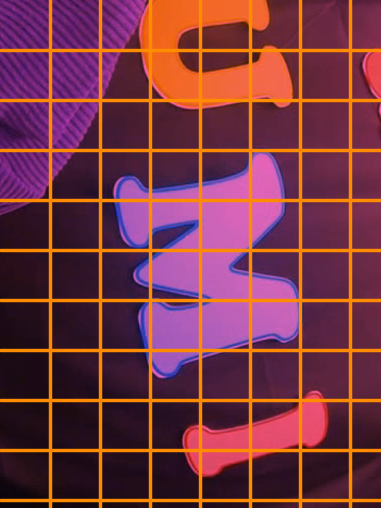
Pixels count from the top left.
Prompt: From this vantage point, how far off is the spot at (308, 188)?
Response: 71.2 cm

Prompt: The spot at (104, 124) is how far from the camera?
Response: 67.4 cm

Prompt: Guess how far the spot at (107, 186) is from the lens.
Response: 68.0 cm

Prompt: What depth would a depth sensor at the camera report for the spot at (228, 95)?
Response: 69.4 cm

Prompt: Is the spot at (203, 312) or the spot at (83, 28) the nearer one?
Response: The spot at (83, 28)

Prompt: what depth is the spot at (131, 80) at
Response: 67.7 cm

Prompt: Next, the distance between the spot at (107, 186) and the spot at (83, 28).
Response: 57.1 cm

